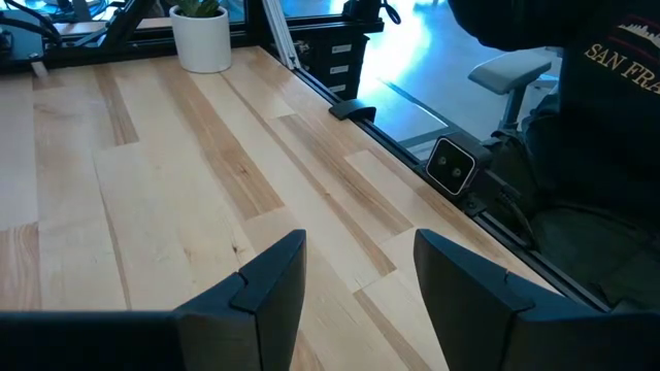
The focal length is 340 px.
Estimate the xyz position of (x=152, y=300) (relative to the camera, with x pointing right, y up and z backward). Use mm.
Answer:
(-122, -76, -225)

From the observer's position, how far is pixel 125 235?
26.2 cm

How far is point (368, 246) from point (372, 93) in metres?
2.295

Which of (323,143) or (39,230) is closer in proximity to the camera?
(39,230)

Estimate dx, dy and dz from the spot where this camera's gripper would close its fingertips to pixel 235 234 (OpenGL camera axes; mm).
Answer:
(-90, -18, -165)

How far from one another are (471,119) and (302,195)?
220.2cm

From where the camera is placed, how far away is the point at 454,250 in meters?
0.087

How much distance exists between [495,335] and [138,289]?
0.239 meters

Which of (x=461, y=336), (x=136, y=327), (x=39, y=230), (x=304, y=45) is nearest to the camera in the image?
(x=136, y=327)

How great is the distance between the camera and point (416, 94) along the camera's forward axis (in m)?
2.447

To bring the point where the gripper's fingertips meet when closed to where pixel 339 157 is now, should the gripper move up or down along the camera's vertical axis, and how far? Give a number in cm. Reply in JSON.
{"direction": "up", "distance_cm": 5.4}

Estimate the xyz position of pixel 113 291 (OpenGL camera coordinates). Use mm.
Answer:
(-150, -70, -227)

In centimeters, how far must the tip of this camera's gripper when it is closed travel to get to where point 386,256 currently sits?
17.0

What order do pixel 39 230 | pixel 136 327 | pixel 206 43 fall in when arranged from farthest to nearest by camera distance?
pixel 206 43
pixel 39 230
pixel 136 327

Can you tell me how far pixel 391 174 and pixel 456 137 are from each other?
75mm

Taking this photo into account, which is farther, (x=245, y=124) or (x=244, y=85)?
(x=244, y=85)

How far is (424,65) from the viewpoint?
9.457ft

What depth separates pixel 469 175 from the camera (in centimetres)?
30.3

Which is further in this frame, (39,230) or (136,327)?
(39,230)

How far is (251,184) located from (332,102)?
0.198m

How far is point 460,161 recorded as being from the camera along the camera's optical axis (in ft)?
1.002

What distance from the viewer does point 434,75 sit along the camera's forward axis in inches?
107.35

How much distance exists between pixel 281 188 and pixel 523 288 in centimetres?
27.0

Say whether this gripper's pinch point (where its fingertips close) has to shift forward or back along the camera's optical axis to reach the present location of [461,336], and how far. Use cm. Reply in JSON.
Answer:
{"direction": "back", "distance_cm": 3.3}

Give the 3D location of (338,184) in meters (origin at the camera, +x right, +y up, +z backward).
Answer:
(0.006, 0.004, -0.333)

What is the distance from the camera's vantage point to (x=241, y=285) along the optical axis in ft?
0.222

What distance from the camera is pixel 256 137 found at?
381 millimetres
